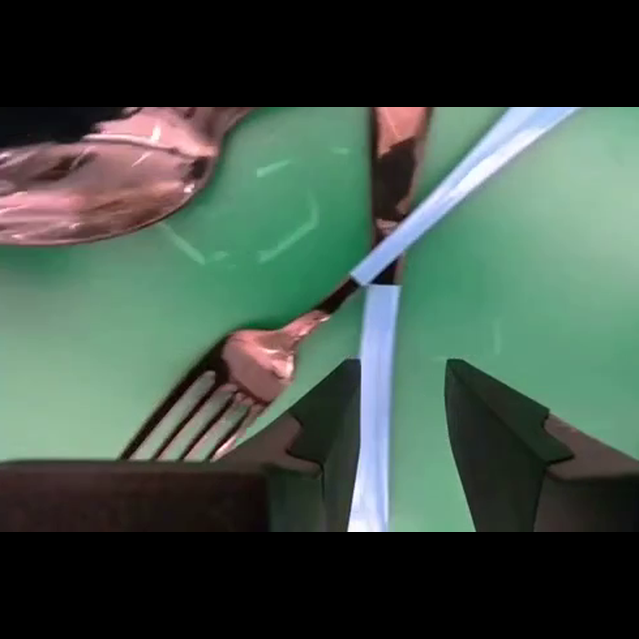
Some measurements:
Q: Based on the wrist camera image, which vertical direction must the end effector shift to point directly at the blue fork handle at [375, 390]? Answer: Down.
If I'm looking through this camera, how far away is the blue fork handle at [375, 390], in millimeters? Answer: 134 millimetres.
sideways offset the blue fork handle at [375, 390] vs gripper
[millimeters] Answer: Left: 7 millimetres.
